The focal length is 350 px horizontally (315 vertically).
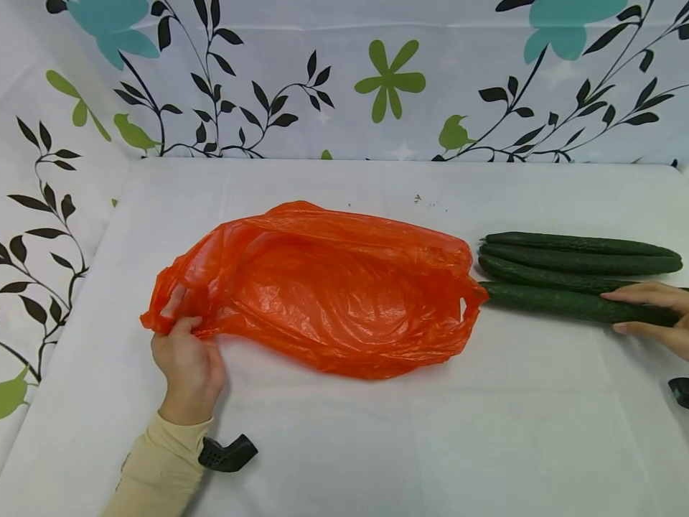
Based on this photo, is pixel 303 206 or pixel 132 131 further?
pixel 132 131

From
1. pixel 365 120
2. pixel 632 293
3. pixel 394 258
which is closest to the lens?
pixel 394 258

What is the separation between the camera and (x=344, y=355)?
0.41m

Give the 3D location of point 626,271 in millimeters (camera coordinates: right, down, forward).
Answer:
(404, 21, 516)

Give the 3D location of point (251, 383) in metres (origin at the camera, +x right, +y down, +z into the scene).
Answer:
(-0.119, 0.177, 0.436)

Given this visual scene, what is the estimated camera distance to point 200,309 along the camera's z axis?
0.43 meters

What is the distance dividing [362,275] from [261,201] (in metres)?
0.23

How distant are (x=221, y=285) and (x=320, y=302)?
0.14 m

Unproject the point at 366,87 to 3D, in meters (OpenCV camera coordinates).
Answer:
(0.031, -0.279, 0.512)

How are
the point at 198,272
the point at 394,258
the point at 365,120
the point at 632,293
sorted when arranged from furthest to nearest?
the point at 365,120
the point at 632,293
the point at 394,258
the point at 198,272

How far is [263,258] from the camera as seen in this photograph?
0.53 meters

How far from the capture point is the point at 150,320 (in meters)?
0.36

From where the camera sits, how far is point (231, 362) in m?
0.45

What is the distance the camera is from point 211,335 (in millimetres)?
417

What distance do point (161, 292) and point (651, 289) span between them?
0.58 meters

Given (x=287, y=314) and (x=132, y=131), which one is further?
(x=132, y=131)

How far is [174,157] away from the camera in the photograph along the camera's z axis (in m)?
0.65

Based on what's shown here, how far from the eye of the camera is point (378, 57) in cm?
47.4

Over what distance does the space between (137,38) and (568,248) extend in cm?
68.7

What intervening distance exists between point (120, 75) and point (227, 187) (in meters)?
0.23

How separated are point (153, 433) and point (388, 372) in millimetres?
264

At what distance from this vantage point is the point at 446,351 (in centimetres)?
40.0

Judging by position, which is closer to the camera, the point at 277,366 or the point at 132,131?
the point at 277,366
